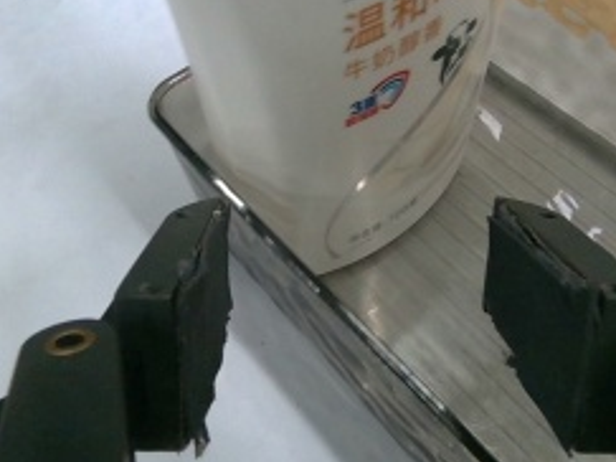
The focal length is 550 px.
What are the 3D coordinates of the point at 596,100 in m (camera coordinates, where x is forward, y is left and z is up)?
(0.221, -0.118, 0.053)

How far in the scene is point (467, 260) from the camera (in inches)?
8.27

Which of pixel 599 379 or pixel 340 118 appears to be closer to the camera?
pixel 599 379

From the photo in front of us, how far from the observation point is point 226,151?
0.484ft

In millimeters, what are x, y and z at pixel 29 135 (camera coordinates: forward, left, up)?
(256, 131, 45)

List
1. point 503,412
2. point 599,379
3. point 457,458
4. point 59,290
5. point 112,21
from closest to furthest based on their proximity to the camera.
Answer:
1. point 599,379
2. point 457,458
3. point 503,412
4. point 59,290
5. point 112,21

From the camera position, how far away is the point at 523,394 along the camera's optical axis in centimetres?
18.7

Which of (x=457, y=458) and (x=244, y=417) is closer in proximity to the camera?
(x=457, y=458)

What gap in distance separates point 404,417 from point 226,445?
7.0 cm

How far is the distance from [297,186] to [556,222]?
0.073m

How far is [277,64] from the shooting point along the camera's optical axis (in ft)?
0.373

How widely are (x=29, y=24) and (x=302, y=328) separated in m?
0.230

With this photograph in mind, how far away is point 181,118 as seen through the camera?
0.529 feet

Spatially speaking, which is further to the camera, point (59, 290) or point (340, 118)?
point (59, 290)

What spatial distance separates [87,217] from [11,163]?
0.051m

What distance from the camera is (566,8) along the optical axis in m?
0.206

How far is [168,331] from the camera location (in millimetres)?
73

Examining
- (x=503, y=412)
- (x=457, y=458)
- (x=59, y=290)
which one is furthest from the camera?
(x=59, y=290)

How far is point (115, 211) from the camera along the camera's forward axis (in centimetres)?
23.3

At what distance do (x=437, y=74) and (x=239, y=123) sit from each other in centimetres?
5.2

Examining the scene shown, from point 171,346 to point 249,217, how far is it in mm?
69

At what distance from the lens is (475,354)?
0.637 ft

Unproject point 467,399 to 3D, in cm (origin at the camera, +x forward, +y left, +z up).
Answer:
(18.8, -5.4, -5.7)
